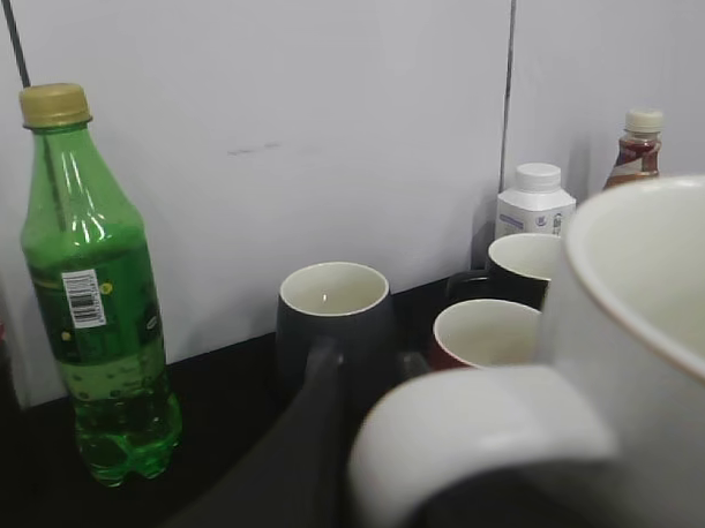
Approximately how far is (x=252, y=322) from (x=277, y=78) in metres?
0.204

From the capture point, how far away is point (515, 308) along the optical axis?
1.196ft

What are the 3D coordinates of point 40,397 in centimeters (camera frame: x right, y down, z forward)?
(-22.7, 9.7, 42.4)

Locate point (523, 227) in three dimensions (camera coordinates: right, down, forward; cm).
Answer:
(14.9, -3.2, 49.3)

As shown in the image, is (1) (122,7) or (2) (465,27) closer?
(1) (122,7)

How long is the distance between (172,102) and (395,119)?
18.5 cm

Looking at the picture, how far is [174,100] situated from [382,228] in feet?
0.703

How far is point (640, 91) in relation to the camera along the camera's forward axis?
0.610 metres

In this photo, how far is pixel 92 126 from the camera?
377 millimetres

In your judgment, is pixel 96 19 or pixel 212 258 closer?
pixel 96 19

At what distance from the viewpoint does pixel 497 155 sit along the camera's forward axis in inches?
21.71

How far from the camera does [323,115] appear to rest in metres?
0.451

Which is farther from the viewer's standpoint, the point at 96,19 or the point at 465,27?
the point at 465,27

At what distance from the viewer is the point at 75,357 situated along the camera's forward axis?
0.314 meters

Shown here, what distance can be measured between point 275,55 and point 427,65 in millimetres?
137

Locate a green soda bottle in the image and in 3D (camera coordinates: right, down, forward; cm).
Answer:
[92, 295], at (-13.5, 1.6, 30.0)

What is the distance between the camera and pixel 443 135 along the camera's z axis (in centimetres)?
51.3

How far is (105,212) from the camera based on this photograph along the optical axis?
0.299 metres
